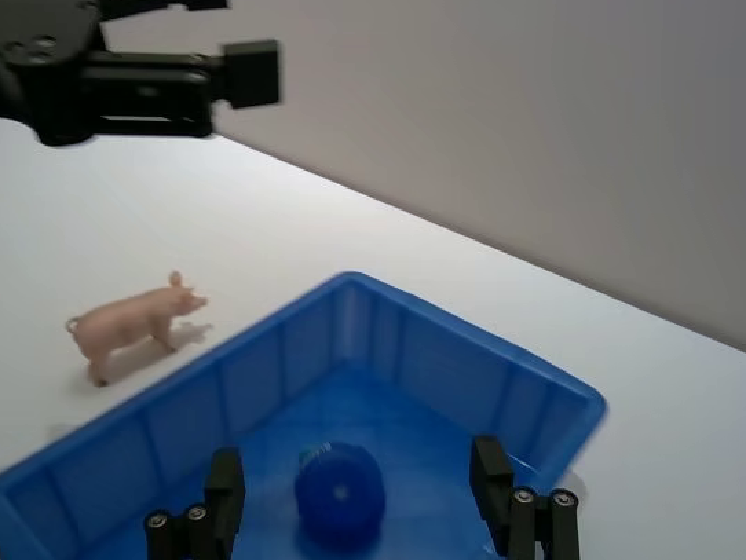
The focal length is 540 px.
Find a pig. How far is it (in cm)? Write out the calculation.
Position in the image: (134, 325)
Edge pixels: (83, 354), (204, 297)
Span in the image = sqrt((204 - 83)^2 + (354 - 297)^2) = 134 px
Physical span ≈ 9.2 cm
Distance from the camera = focal length * physical span / span in the image = 540 * 9.2 / 134 = 37.1 cm
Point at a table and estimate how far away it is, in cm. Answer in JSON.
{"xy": [26, 224], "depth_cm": 53.2}
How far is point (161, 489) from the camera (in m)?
0.293
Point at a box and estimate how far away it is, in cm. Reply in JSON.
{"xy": [178, 416], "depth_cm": 28.0}
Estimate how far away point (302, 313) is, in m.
0.328
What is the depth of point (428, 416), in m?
0.351
